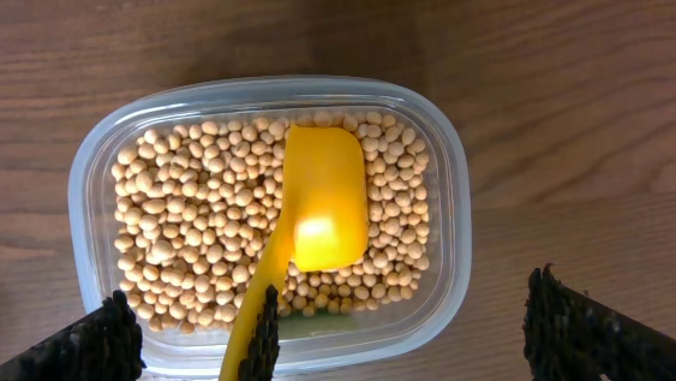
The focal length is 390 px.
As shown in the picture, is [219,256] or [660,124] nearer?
[219,256]

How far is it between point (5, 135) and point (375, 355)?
225mm

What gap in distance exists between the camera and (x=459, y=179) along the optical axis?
16.0 centimetres

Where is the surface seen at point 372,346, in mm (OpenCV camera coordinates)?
(14, 66, 165)

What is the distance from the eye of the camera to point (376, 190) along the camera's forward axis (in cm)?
17.2

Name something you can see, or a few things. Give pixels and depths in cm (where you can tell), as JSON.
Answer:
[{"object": "clear tub", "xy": [450, 174]}, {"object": "yellow scoop", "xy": [324, 206], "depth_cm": 15.0}, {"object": "black ridged strip", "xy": [262, 359]}]

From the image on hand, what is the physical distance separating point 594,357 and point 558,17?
0.218 metres

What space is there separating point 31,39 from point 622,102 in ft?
1.106

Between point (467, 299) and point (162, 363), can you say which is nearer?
point (162, 363)

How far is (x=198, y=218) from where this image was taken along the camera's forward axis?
162 millimetres

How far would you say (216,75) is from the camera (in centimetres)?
21.1

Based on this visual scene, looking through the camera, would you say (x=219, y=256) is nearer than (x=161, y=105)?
No

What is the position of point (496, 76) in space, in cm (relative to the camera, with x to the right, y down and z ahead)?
(9.1, -6.6, 22.7)

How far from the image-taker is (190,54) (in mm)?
209

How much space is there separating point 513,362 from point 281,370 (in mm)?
162

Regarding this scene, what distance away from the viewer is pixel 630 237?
0.812 ft

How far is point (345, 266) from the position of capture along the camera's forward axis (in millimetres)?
163

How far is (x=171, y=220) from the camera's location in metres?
0.159
